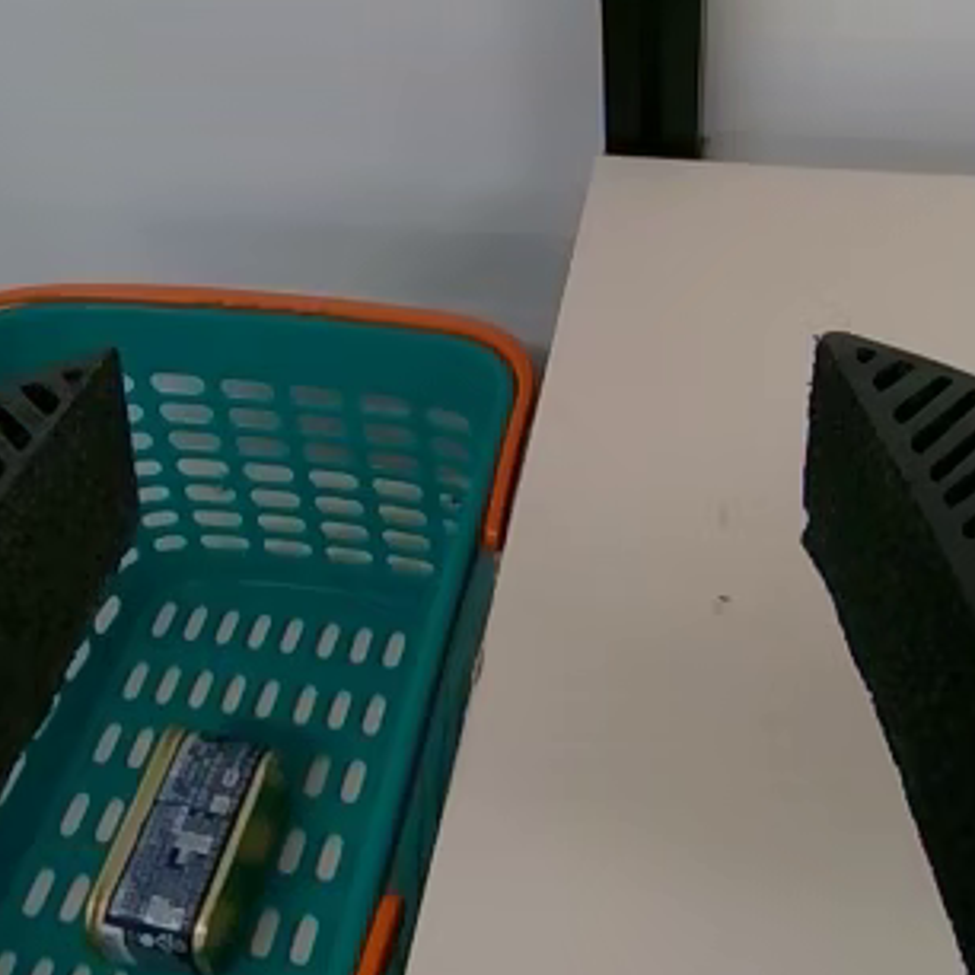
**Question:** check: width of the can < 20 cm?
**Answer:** yes

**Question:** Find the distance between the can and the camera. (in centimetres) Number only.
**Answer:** 52.3

